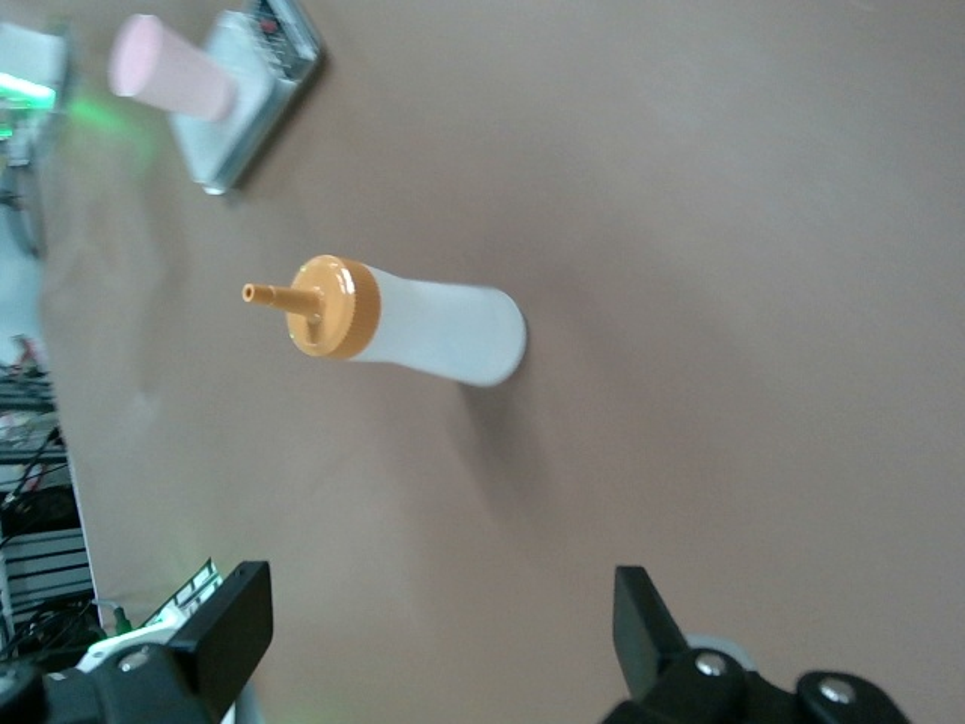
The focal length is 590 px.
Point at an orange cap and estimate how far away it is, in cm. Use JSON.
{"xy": [333, 302], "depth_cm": 28.8}
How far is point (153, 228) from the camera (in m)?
0.737
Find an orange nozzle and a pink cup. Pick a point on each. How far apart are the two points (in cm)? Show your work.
Orange nozzle: pixel (303, 302), depth ~ 28.9 cm
Pink cup: pixel (159, 68), depth ~ 53.4 cm
Gap in the image plane ~ 32.2 cm
Depth gap = 53.4 - 28.9 = 24.5 cm
Total distance = sqrt(gap in the image plane**2 + depth gap**2) = sqrt(32.2**2 + 24.5**2) = 40.5 cm
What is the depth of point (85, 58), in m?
0.920
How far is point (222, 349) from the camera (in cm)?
62.5
